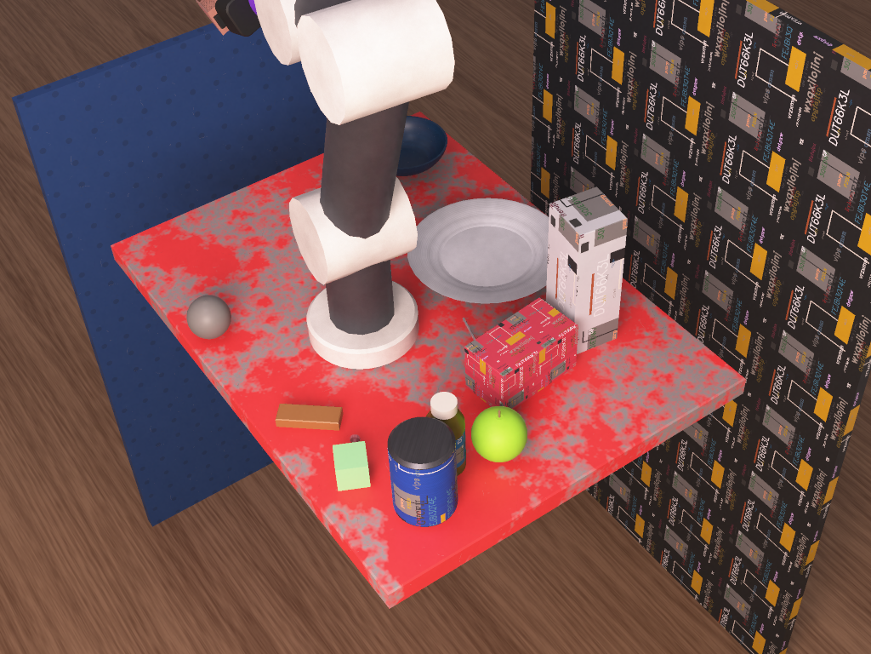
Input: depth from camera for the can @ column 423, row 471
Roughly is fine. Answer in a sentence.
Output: I'd say 4 feet.
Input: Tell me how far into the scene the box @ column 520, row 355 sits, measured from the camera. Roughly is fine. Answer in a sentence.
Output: The box @ column 520, row 355 sits about 5 feet away.
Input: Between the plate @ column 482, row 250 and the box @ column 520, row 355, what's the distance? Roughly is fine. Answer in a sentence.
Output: It comes to 1 foot.
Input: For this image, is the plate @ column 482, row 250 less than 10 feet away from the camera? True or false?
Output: true
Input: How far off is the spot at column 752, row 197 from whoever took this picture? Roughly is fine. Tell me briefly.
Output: Somewhere near 6 feet.
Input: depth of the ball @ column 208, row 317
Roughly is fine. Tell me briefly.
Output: Around 5 feet.
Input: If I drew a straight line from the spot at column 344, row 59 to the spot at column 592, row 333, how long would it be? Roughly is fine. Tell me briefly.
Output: Just about 2 feet.
